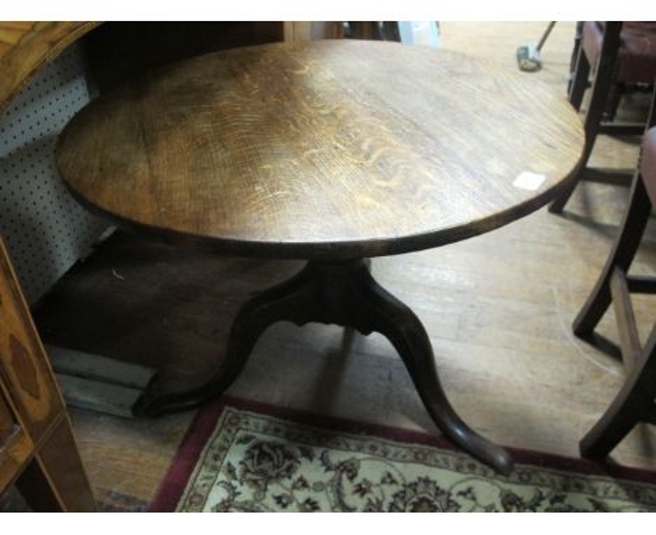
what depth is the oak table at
1.3 m
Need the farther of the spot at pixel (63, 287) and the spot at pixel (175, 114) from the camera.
the spot at pixel (63, 287)
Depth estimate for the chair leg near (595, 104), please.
2.3 m
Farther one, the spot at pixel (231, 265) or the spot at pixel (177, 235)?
the spot at pixel (231, 265)
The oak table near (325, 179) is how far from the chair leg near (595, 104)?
1.2 m
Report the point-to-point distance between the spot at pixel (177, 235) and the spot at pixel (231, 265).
1.0 m
